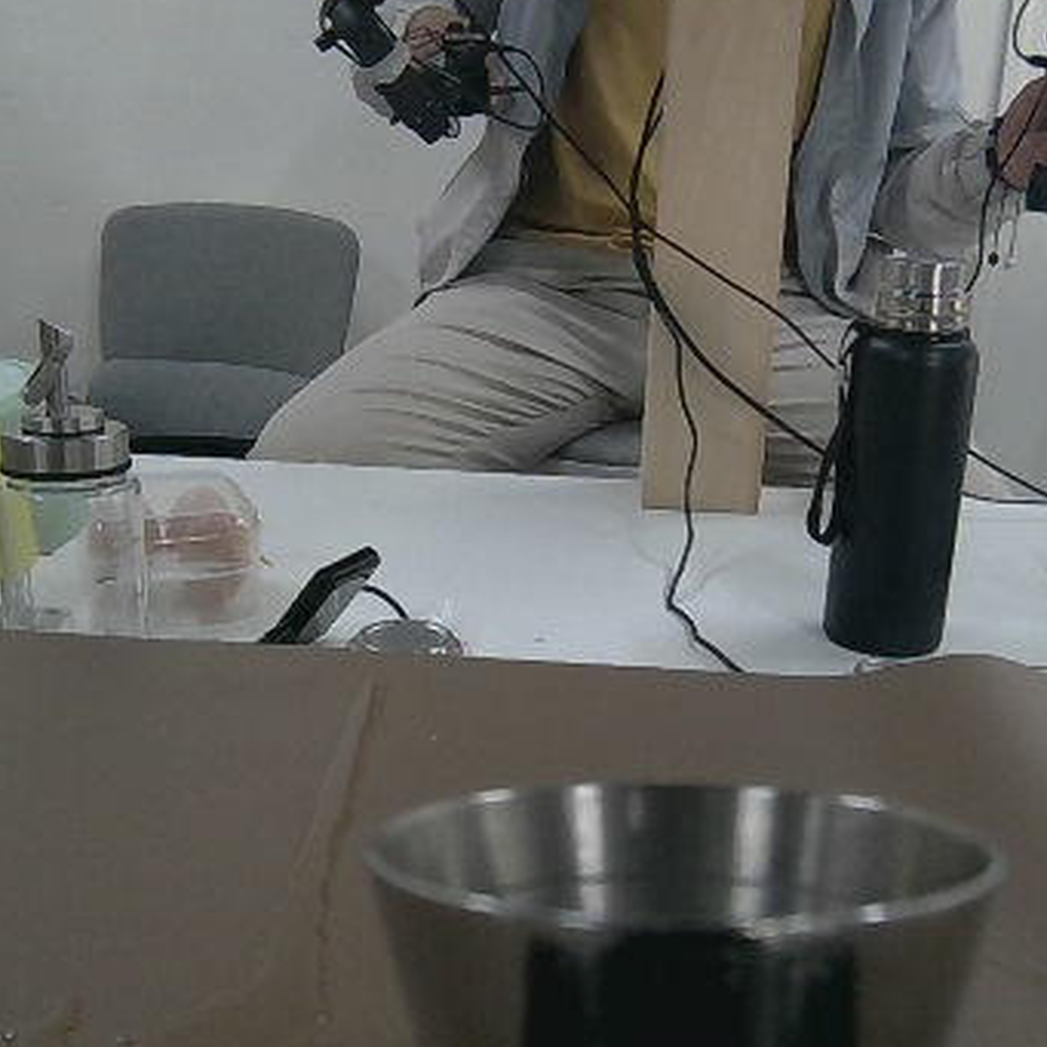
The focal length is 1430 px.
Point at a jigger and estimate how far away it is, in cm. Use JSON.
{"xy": [680, 996], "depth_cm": 18.3}
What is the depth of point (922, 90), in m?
1.461
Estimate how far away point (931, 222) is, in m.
1.435
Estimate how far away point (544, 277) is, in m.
1.484
